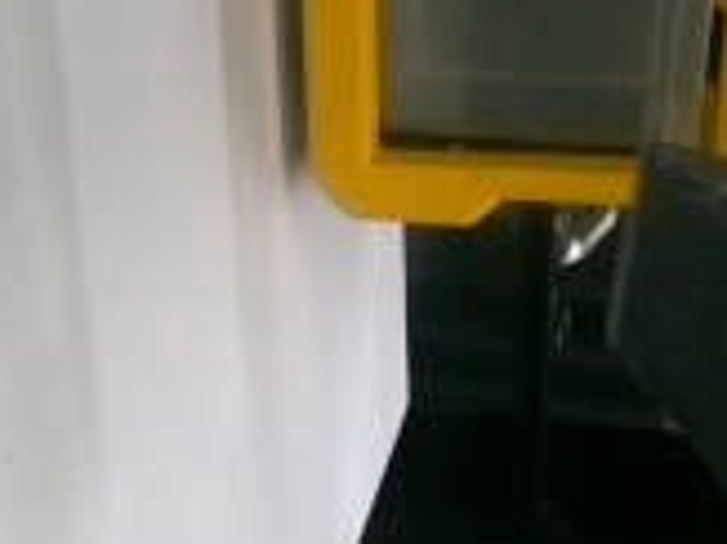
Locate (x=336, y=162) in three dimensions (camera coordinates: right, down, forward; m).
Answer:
(-0.008, -0.029, 0.260)

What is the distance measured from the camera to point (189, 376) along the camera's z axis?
0.695ft

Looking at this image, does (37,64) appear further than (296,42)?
No

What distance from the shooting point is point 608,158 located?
256mm

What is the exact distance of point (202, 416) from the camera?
0.222 meters

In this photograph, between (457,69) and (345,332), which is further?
(345,332)

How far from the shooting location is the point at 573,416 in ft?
4.405

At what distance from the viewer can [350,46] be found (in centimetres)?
24.7

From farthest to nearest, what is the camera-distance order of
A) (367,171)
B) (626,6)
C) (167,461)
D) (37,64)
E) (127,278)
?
(367,171), (626,6), (167,461), (127,278), (37,64)

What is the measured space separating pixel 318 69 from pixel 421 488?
110.0 centimetres

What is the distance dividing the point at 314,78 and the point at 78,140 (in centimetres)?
11.0

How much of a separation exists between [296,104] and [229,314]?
0.074m

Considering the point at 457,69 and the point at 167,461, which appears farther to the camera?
the point at 457,69

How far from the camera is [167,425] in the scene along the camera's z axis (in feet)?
0.665

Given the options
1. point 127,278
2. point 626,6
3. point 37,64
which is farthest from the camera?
point 626,6

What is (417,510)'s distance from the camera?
127.4cm

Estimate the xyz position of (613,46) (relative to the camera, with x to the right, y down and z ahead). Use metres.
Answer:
(0.060, -0.055, 0.244)

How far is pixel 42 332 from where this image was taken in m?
0.148

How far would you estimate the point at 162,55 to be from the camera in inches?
7.18

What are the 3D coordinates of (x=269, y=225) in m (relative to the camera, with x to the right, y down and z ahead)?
(-0.026, -0.013, 0.263)

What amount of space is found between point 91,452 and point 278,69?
126 millimetres

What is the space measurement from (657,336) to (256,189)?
16.0cm
